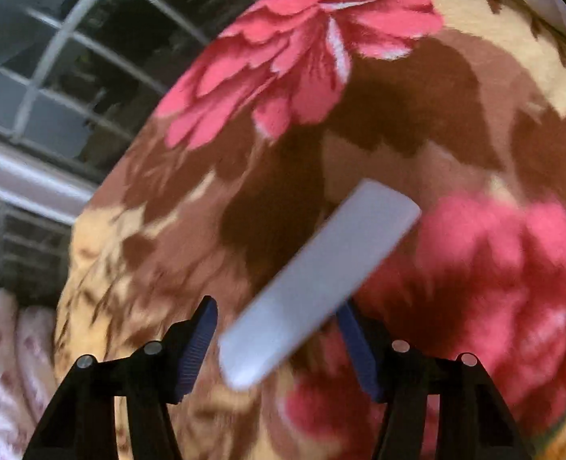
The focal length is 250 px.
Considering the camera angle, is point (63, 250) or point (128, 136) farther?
point (63, 250)

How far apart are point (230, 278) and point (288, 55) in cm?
18.2

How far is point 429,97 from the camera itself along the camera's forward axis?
11.2 cm

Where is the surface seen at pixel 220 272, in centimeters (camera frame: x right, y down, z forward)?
(-4.1, 2.8, 15.8)

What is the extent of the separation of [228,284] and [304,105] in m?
0.129

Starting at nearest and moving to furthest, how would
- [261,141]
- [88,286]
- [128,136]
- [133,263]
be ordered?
[261,141] < [133,263] < [88,286] < [128,136]

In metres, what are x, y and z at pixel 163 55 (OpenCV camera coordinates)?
(-0.184, -0.275, 0.284)

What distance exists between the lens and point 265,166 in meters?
0.159

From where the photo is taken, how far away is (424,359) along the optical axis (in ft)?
0.214

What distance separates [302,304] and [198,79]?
0.252 m

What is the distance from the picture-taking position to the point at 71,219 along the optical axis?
10.53 inches

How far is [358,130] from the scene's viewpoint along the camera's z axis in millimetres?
132

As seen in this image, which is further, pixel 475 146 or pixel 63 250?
pixel 63 250

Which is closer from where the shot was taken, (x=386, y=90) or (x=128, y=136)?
(x=386, y=90)

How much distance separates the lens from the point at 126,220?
24.3 cm

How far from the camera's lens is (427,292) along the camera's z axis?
94mm

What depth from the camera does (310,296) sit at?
105mm

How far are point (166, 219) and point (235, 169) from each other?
83mm

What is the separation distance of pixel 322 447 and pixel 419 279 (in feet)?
0.336

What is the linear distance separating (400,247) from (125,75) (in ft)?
1.417

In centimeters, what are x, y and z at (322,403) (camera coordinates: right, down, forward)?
(2.1, 8.7, 10.2)

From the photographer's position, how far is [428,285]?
3.73 inches

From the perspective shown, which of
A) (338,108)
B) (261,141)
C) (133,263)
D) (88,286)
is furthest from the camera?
(88,286)
